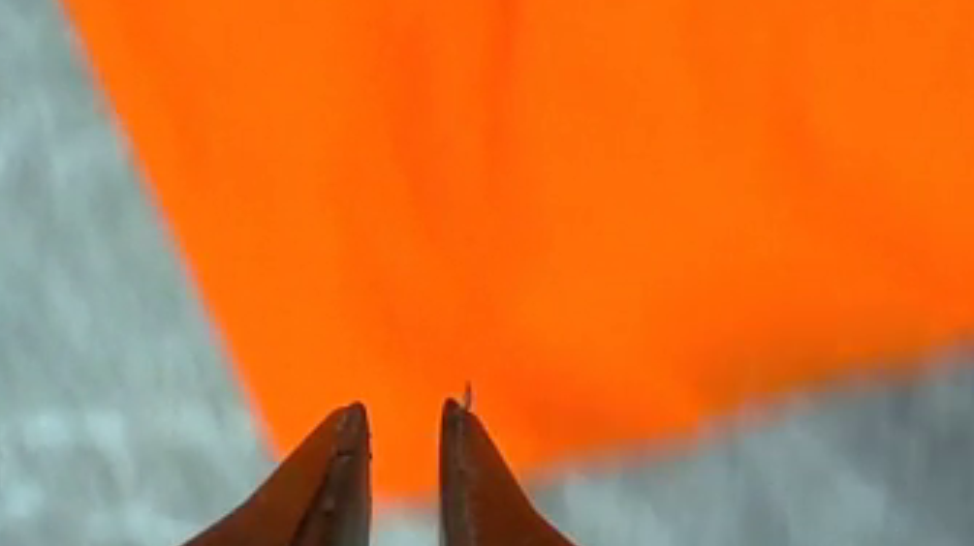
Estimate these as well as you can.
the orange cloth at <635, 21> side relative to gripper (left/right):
right
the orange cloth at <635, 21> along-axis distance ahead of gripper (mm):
62
